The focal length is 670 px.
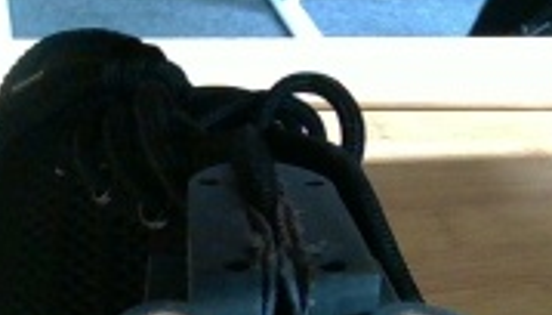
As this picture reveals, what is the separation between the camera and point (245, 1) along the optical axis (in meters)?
1.76

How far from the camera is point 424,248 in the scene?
27.0cm

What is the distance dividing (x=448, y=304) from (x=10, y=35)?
51.77 inches

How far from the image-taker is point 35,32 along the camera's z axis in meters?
1.41

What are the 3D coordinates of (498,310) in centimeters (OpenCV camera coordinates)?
(8.0, 5.6, 25.5)

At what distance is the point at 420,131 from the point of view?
330mm

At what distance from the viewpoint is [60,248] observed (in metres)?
0.16

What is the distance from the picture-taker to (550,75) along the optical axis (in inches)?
16.02

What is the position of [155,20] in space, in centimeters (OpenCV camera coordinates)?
(-28.8, -32.4, 157.5)

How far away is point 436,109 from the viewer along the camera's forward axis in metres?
0.35

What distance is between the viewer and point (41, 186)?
6.70 inches

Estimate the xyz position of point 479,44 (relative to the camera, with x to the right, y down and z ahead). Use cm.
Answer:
(11.9, -6.7, 42.0)

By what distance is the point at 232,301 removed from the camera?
0.08m
